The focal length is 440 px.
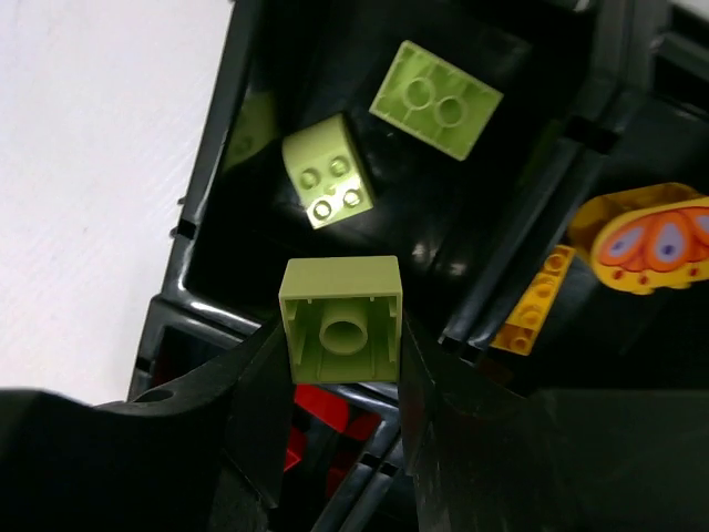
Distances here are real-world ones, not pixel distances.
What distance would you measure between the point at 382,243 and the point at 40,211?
209mm

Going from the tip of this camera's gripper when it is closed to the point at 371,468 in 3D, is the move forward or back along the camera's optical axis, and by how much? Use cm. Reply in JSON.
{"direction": "forward", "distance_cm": 4.9}

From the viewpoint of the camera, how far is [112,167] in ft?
0.805

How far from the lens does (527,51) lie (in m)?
0.197

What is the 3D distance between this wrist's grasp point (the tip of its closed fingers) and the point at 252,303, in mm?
55

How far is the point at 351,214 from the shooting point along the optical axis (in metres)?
0.212

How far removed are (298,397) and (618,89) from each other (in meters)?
0.204

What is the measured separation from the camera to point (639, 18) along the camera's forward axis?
148 mm

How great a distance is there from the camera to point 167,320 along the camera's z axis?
181mm

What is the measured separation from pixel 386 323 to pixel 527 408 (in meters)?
0.096

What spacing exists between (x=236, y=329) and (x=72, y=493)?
14.2 centimetres

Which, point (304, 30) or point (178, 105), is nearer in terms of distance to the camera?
point (304, 30)

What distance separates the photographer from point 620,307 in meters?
0.236

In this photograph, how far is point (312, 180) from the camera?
209 mm

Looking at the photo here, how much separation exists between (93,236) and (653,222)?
29.9 centimetres

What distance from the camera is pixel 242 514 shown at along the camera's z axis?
8.1cm

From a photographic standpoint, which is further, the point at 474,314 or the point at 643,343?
the point at 643,343

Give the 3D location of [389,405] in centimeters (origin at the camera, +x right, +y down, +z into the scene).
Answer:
(1.1, 6.0, 18.3)

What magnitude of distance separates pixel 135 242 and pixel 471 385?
9.51 inches

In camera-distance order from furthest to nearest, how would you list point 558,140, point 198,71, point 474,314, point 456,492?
1. point 198,71
2. point 474,314
3. point 558,140
4. point 456,492

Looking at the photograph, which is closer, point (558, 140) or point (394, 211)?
point (558, 140)

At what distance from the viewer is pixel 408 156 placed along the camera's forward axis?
220mm

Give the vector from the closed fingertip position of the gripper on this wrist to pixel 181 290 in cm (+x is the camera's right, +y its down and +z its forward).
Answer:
(-6.8, -0.8, 2.7)

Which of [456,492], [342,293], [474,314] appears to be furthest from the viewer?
[474,314]

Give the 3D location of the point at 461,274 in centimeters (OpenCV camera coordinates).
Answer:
(4.0, 0.5, 18.1)

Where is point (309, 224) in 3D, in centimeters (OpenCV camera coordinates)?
(-3.0, -2.1, 23.8)

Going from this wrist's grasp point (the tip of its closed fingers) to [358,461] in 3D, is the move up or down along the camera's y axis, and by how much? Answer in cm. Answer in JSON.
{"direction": "down", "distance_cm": 7.2}
